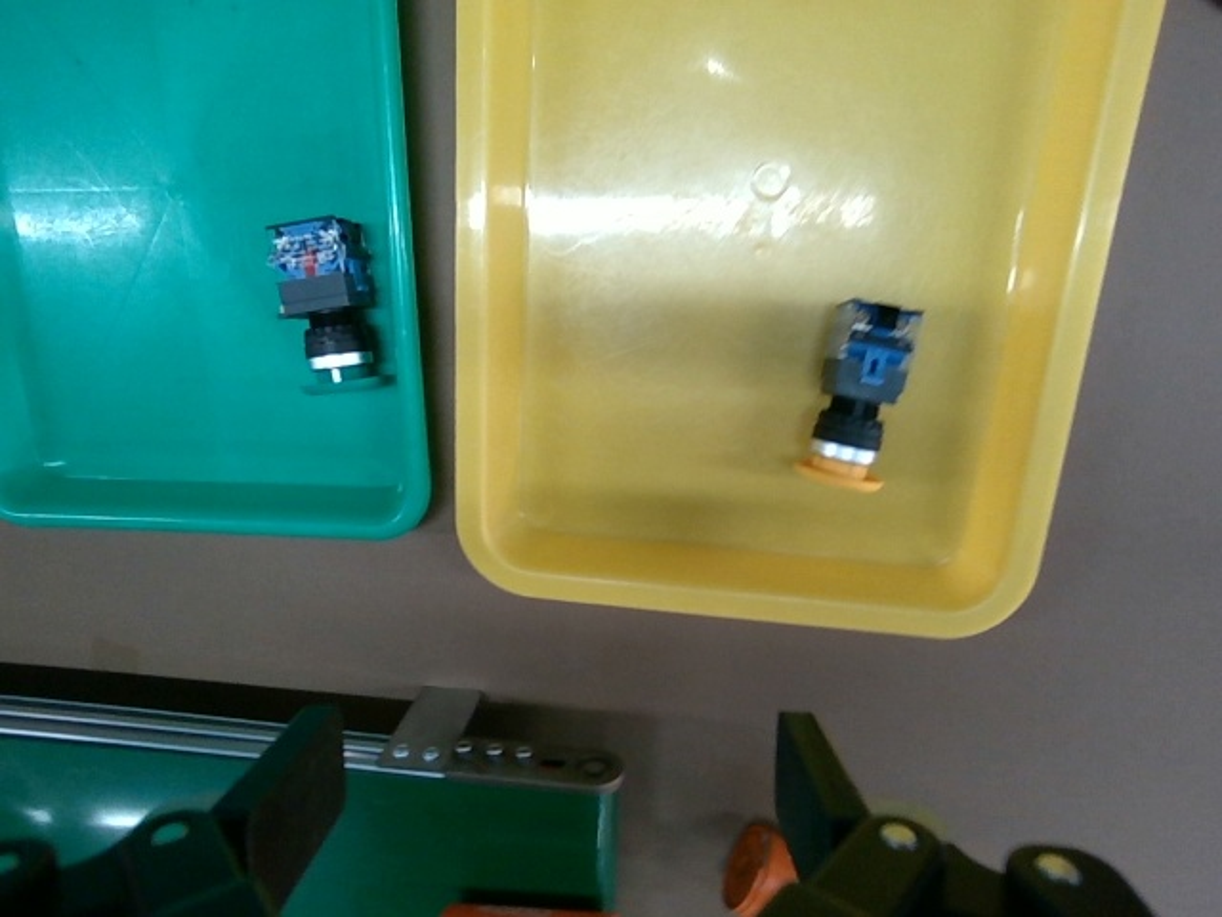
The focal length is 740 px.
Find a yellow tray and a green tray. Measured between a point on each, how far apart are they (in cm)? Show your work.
Yellow tray: pixel (694, 172), depth ≈ 32.4 cm
Green tray: pixel (172, 125), depth ≈ 34.7 cm
Offset across the image ≈ 24.7 cm
Depth offset = 34.7 − 32.4 = 2.3 cm
Total distance = √(offset across the image² + depth offset²) = √(24.7² + 2.3²) = 24.8 cm
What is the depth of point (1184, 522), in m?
0.337
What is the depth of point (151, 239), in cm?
36.2
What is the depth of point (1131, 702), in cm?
36.2
